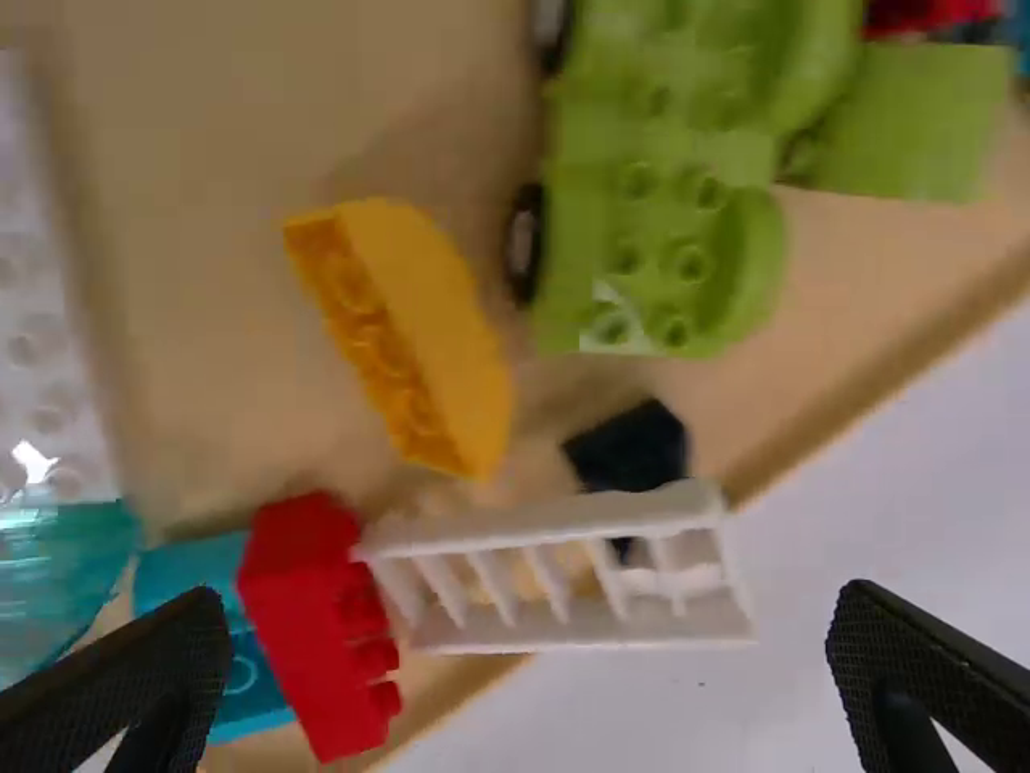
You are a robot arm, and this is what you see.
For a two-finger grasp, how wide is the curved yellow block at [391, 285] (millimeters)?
I'd say 32 millimeters.
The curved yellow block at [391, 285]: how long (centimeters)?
6.8 centimeters, roughly.
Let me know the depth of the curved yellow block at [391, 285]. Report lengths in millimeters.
Its depth is about 136 millimeters.
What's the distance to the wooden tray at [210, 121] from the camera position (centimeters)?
Maybe 13.9 centimeters.
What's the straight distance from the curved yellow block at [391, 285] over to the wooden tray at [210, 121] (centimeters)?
approx 5.6 centimeters
